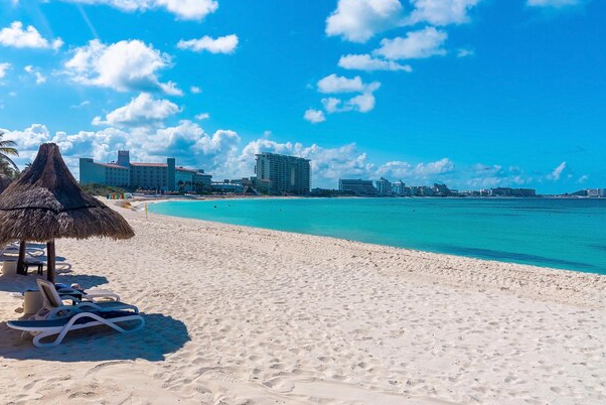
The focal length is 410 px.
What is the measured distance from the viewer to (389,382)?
4.35 m

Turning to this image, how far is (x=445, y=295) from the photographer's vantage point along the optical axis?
846cm

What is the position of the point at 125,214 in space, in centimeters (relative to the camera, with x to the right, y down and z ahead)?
(-1576, 104, 3678)

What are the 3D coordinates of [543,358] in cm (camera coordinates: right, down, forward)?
(301, 195, 519)

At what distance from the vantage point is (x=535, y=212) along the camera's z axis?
73310 mm

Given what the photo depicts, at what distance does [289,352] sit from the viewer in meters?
5.05

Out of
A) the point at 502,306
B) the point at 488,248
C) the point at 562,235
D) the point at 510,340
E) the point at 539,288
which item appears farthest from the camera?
the point at 562,235

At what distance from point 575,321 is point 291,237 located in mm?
15583

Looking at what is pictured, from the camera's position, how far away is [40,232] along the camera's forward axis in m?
5.21

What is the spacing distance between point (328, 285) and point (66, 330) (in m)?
5.33

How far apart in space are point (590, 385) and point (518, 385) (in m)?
0.81

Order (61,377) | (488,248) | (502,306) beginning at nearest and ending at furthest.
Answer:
(61,377) → (502,306) → (488,248)

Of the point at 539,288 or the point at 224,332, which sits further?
the point at 539,288

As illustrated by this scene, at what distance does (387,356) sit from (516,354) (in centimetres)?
172

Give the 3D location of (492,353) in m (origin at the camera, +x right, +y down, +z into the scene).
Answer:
(2.42, 1.92, 5.29)

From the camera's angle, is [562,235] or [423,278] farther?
[562,235]

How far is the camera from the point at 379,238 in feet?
84.3

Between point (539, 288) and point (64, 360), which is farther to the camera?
point (539, 288)

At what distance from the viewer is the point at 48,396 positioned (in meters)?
3.62

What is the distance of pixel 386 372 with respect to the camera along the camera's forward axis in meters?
4.60

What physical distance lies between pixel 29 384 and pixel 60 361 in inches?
21.2

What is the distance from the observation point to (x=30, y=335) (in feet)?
16.5

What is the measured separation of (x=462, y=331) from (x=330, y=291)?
2.95m
